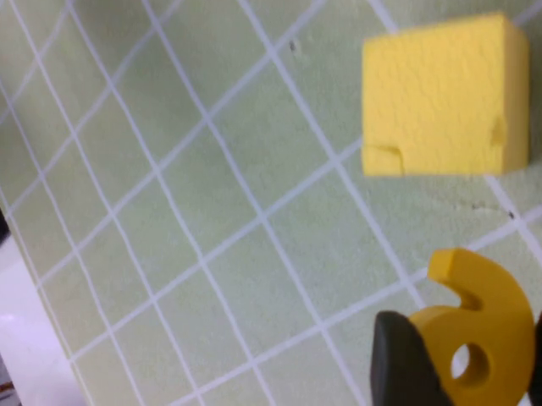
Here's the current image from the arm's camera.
Would the yellow cube at (x=440, y=94) make it through a 7 centimetres-wide passage? Answer yes or no.
Answer: Yes.
Quick one: depth of the yellow cube at (x=440, y=94) (cm)? Round it.
Answer: 12 centimetres.
